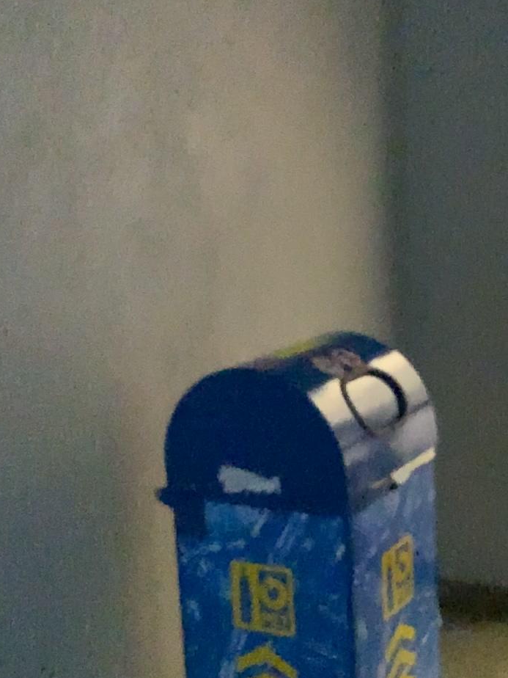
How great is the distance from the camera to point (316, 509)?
2.01 m

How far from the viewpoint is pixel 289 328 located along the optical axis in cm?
297

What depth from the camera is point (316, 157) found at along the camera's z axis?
307 centimetres

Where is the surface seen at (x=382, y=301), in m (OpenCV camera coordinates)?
(0.38, -0.11, 3.50)

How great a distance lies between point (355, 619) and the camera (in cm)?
200

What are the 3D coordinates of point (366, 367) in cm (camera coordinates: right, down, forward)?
(20, 5, 214)

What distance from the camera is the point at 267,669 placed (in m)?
2.12

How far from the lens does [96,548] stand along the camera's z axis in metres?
2.31

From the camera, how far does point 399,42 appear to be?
11.4 ft

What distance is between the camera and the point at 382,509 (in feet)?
6.70

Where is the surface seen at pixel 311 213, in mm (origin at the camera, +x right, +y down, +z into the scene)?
(148, -324, 3055)

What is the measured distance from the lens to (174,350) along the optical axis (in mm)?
2499
